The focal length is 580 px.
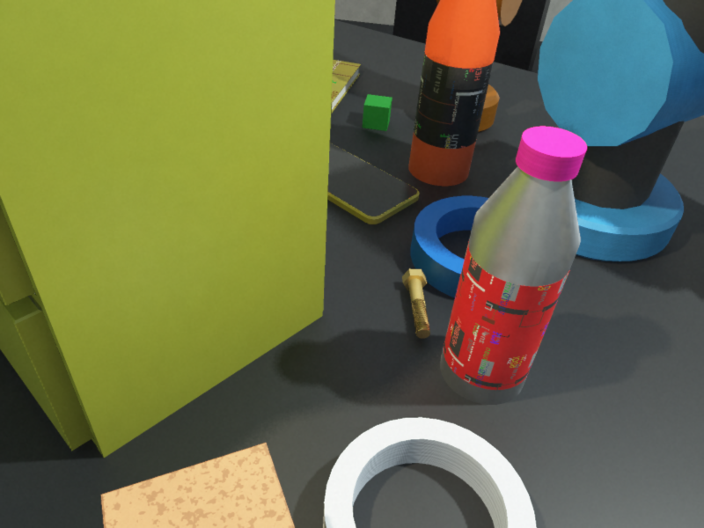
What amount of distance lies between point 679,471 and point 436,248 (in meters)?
0.210

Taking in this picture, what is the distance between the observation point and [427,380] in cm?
37.1

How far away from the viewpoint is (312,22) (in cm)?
27.1

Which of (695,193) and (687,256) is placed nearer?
(687,256)

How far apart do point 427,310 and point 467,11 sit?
240mm

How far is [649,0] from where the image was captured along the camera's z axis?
370mm

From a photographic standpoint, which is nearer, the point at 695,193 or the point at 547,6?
the point at 695,193

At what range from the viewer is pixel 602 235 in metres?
0.459

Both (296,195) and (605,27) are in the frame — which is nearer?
(296,195)

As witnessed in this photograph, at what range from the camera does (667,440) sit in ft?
1.140

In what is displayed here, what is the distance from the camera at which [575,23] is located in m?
0.413

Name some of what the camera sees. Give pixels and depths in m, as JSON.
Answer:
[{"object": "phone", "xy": [365, 188], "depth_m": 0.526}, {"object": "bolt", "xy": [417, 300], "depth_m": 0.411}, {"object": "cube", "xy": [377, 113], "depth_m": 0.620}, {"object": "bottle", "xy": [514, 270], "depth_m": 0.291}]

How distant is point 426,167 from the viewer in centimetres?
54.6

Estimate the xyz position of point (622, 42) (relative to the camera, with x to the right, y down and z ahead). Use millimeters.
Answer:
(182, -149, 388)

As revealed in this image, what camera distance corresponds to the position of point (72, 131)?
8.42 inches

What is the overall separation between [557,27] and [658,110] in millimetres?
100

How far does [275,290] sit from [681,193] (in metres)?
0.439

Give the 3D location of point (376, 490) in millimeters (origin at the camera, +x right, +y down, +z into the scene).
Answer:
(13, 123, 312)
